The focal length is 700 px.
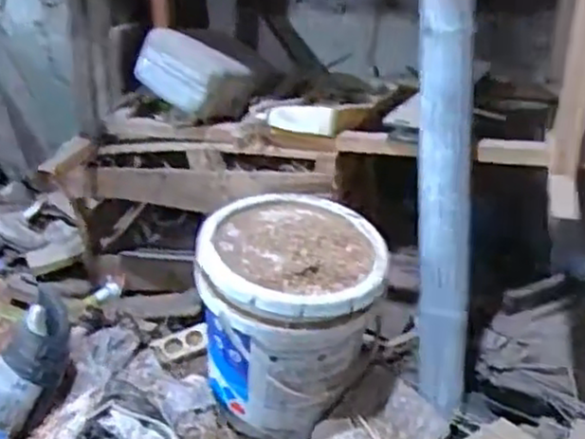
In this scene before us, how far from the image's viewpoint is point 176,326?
1.386 metres

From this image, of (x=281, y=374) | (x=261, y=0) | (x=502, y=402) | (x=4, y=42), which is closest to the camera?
(x=281, y=374)

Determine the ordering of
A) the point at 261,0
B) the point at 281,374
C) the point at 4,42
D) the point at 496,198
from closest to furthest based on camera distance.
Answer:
the point at 281,374 → the point at 496,198 → the point at 261,0 → the point at 4,42

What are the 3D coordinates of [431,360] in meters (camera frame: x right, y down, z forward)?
(0.225, 0.230, 1.174)

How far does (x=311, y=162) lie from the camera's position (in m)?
1.245

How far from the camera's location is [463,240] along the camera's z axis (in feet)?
3.737

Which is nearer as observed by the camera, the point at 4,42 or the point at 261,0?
the point at 261,0

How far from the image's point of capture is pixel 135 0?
1566 mm

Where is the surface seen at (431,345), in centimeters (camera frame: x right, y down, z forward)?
(22.4, 20.4, 116.9)

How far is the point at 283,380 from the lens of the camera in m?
1.107

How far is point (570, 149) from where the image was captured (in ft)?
3.597

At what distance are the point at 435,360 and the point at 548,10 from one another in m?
0.763

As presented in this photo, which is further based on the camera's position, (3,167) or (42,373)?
(3,167)

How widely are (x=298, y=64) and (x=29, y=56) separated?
0.798 meters

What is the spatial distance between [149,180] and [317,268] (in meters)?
0.558

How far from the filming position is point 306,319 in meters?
1.027

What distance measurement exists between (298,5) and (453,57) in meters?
0.694

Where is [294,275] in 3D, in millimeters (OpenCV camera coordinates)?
(1, 84, 1064)

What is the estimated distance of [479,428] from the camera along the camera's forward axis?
1168 millimetres

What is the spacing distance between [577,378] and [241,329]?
0.584m

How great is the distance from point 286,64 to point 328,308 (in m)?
0.833

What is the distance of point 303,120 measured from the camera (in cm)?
123.2

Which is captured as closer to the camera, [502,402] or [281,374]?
[281,374]
